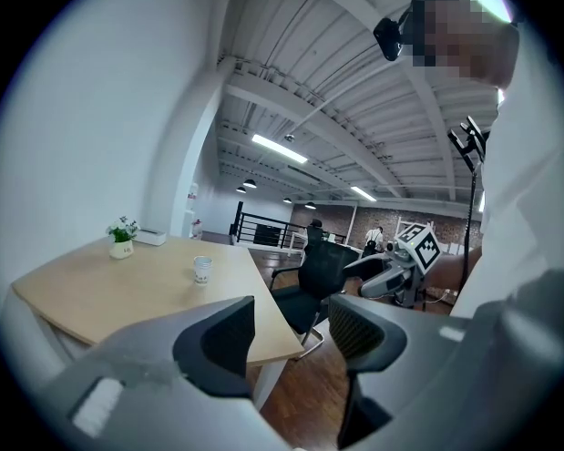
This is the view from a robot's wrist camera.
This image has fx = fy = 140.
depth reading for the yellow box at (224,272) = yellow box not visible
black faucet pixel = black faucet not visible
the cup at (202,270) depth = 0.5 metres
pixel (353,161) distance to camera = 2.9 metres
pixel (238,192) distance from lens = 4.9 metres
